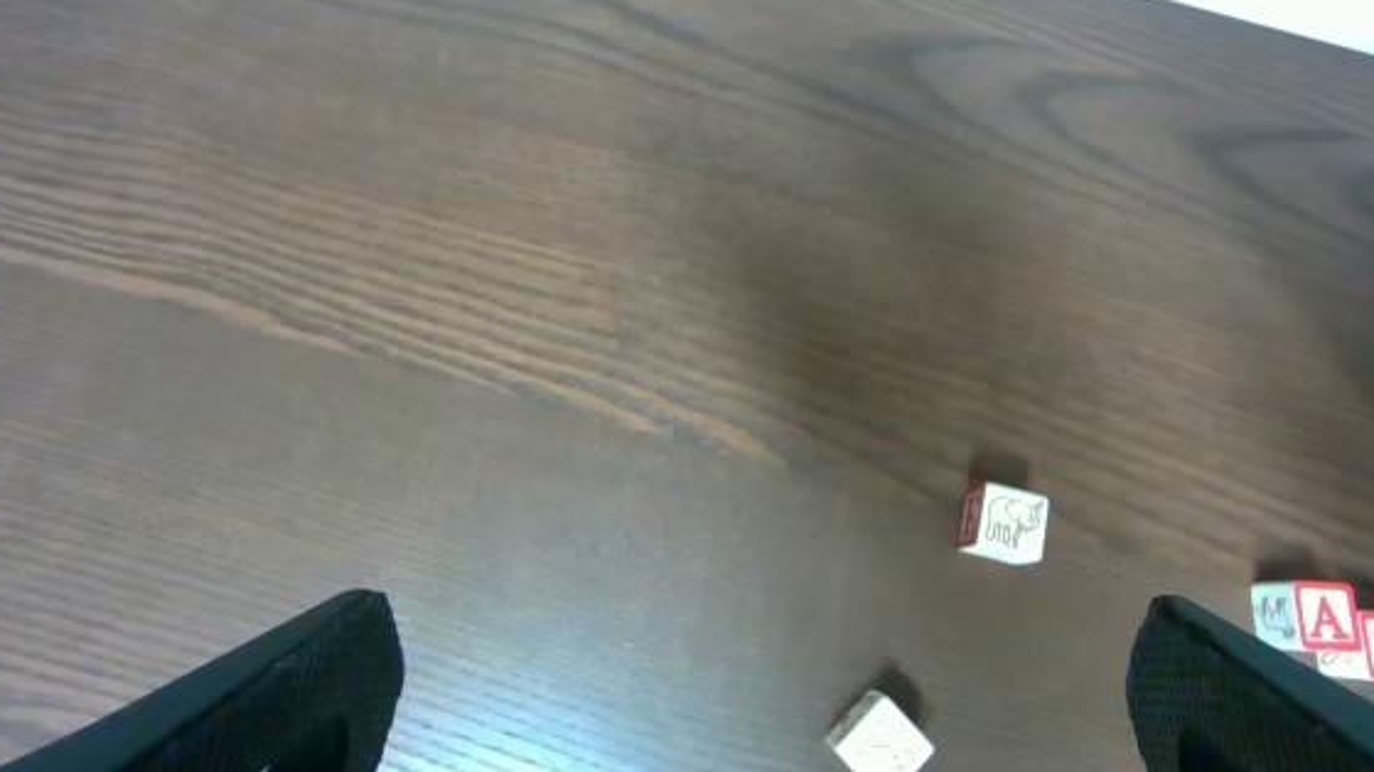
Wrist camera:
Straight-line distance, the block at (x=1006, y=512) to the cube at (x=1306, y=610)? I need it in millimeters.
144 mm.
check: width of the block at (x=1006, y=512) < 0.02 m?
No.
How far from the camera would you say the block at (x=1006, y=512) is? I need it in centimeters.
36 cm.
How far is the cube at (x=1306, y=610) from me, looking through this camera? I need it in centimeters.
36 cm.
